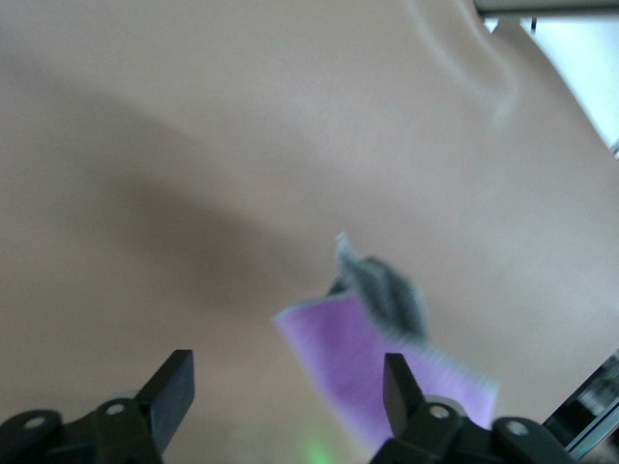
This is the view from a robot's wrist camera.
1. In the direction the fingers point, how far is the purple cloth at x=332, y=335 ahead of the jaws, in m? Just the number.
0.096
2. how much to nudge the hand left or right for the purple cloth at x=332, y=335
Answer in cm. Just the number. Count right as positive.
+2.4
